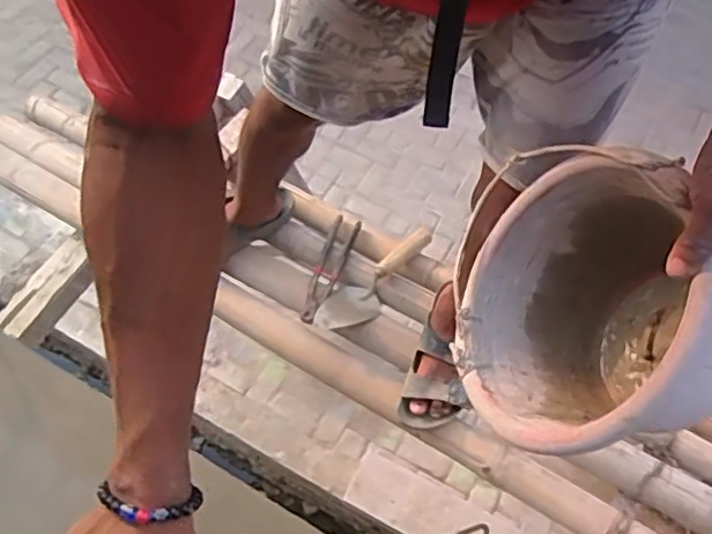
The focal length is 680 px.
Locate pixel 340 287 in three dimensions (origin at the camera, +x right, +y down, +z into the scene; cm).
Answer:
(-2.6, 3.5, 118.3)

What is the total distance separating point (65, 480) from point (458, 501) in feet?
6.524

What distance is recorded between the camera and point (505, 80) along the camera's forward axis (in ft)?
2.156

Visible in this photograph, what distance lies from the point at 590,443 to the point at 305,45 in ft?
1.558

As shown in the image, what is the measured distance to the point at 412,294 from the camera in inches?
47.01

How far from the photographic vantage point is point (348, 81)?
727 millimetres

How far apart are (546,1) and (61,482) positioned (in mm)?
568

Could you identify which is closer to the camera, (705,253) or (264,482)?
(705,253)

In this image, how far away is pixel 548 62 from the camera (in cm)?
59.0

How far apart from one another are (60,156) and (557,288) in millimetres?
1087

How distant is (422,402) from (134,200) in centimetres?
75.6

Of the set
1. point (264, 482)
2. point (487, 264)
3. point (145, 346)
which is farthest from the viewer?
point (264, 482)

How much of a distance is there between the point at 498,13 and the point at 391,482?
1.971 metres

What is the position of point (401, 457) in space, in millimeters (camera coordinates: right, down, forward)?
(165, 681, 2424)

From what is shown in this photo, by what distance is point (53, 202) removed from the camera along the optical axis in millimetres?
1351

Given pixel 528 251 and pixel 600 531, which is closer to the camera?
pixel 528 251

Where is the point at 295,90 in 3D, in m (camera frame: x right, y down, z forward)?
(-0.067, -0.197, 0.761)

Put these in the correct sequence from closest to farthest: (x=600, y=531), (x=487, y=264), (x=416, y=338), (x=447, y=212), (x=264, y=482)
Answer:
1. (x=487, y=264)
2. (x=600, y=531)
3. (x=416, y=338)
4. (x=264, y=482)
5. (x=447, y=212)

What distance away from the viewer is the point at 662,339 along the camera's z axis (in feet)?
2.030

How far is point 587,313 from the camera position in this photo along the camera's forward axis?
2.175 ft

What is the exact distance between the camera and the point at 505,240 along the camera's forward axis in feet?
2.111

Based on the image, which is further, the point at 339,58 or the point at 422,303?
the point at 422,303

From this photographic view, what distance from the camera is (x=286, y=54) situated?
731 mm
